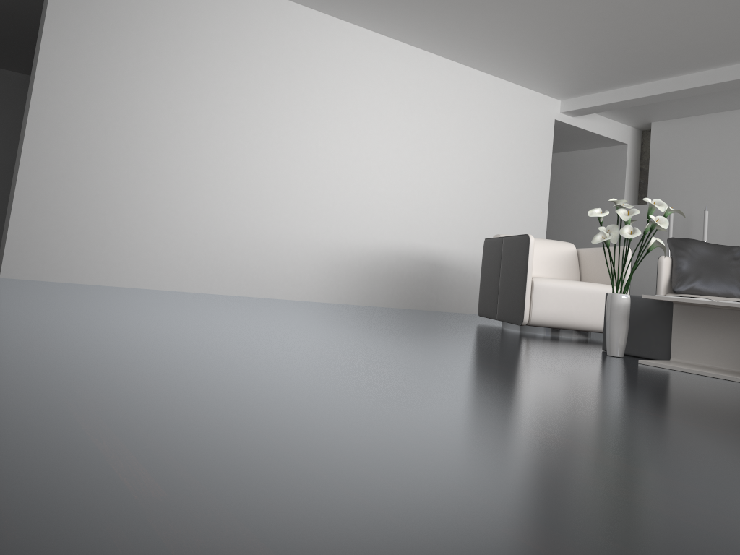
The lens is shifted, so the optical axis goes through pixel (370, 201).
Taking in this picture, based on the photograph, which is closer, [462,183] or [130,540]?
[130,540]

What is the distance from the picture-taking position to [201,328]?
242 centimetres

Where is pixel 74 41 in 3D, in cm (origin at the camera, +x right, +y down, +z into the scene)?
(-205, -111, 443)

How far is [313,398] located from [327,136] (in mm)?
4349

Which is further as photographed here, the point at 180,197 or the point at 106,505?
the point at 180,197

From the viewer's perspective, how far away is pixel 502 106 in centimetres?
679

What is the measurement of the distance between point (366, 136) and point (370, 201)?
599 millimetres

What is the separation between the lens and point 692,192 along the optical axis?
23.8ft

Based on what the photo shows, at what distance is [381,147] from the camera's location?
231 inches

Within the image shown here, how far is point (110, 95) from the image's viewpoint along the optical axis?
455cm

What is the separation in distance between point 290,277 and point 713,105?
16.4 feet

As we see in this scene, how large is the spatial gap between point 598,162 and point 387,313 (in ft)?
15.7

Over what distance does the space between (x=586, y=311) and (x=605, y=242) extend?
1.32m

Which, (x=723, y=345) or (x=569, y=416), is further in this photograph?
(x=723, y=345)

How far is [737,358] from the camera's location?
9.35 ft

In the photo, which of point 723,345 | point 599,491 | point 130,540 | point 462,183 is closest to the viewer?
point 130,540

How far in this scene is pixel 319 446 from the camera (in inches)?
38.1

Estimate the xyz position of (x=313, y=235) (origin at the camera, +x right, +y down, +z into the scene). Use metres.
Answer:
(-0.48, 0.29, 5.44)

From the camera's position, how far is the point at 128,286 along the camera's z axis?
180 inches

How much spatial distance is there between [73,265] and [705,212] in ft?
20.0

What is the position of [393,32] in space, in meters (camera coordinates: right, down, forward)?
(0.22, -1.55, 5.85)

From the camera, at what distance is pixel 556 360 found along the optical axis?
2.64 m

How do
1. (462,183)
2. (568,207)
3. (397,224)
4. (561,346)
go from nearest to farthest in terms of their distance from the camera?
(561,346) < (397,224) < (462,183) < (568,207)
